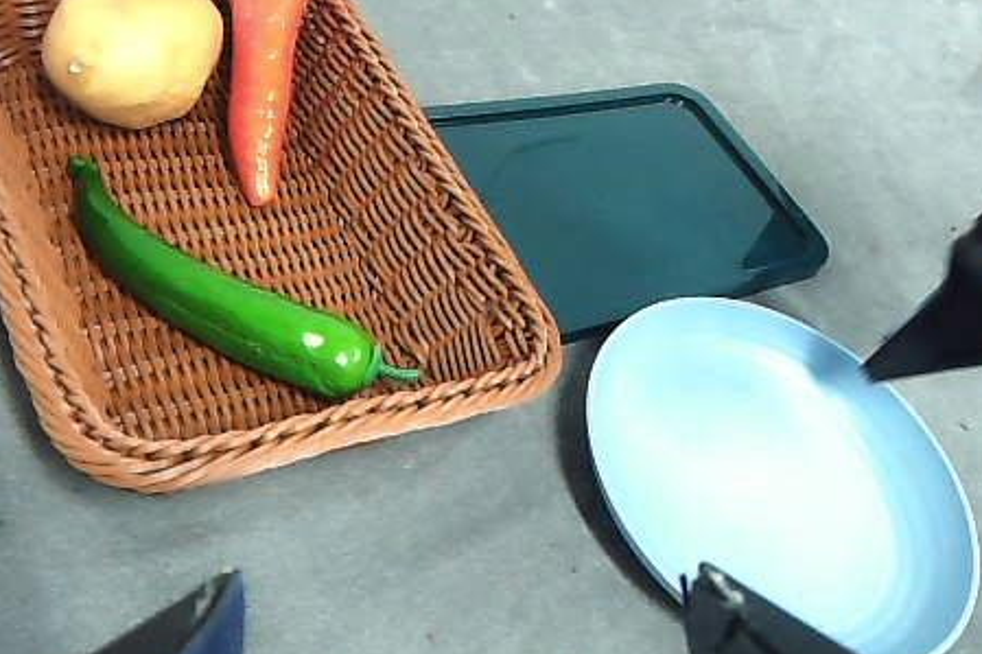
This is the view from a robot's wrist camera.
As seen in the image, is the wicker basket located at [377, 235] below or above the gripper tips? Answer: In the image, the wicker basket located at [377, 235] is above the gripper tips.
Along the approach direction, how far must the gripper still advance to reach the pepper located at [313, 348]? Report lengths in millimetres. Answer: 241 mm.
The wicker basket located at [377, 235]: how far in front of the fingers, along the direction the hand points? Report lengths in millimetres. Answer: It's 339 mm.
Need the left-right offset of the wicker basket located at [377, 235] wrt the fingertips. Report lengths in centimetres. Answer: About 4 cm to the left, I think.
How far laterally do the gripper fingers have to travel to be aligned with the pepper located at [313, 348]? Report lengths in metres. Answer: 0.06 m to the left, roughly.
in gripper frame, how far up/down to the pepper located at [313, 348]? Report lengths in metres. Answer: It's 0.04 m down.
